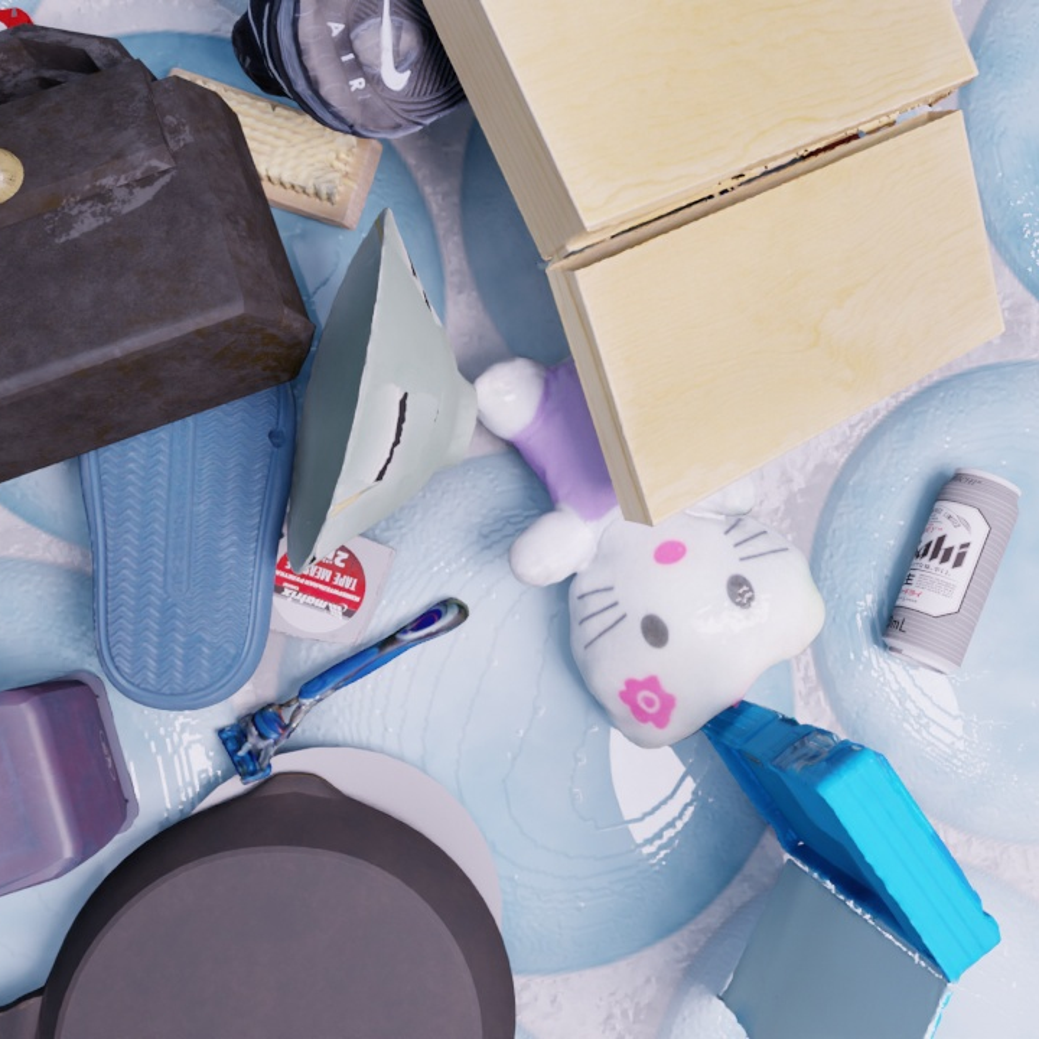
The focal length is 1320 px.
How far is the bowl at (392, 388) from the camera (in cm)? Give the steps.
Edges: (385, 208), (327, 557)
Real size across the line of sight ≈ 16.7 cm
Apparent size = √((385 - 327)² + (557 - 208)²) = 354 px
Distance from the camera = focal length · real size / apparent size = 1320 · 16.7 / 354 = 62.3 cm
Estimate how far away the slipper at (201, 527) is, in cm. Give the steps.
Edges: (197, 413), (195, 709)
Real size across the line of sight ≈ 14.6 cm
Apparent size = √((197 - 195)² + (709 - 413)²) = 296 px
Distance from the camera = focal length · real size / apparent size = 1320 · 14.6 / 296 = 65.1 cm
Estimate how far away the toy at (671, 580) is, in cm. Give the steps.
Edges: (491, 365), (742, 698)
Real size across the line of sight ≈ 21.2 cm
Apparent size = √((742 - 491)² + (698 - 365)²) = 417 px
Distance from the camera = focal length · real size / apparent size = 1320 · 21.2 / 417 = 67.1 cm
